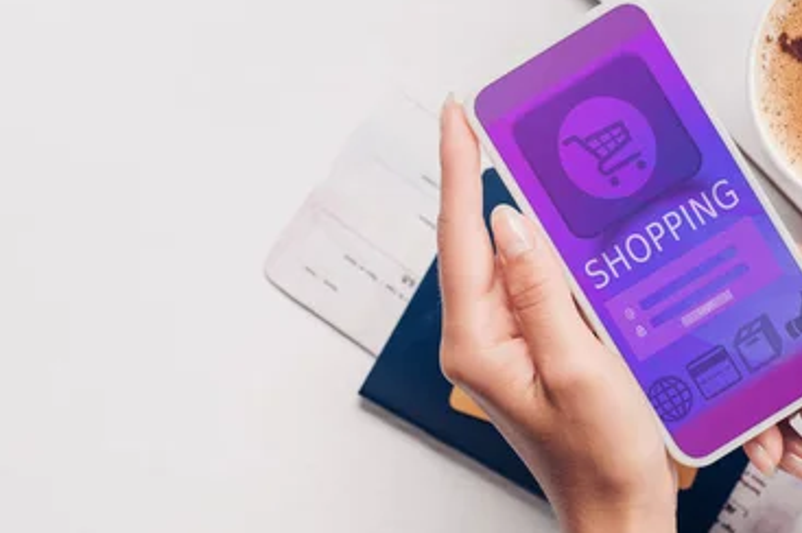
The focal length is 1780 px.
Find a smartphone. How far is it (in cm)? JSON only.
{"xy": [661, 234], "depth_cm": 55.3}
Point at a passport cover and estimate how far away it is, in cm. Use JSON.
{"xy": [477, 437], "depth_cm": 63.1}
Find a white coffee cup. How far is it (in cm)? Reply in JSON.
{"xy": [759, 77], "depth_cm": 56.5}
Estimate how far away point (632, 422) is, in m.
0.525
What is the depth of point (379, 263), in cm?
63.6
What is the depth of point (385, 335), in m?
0.636
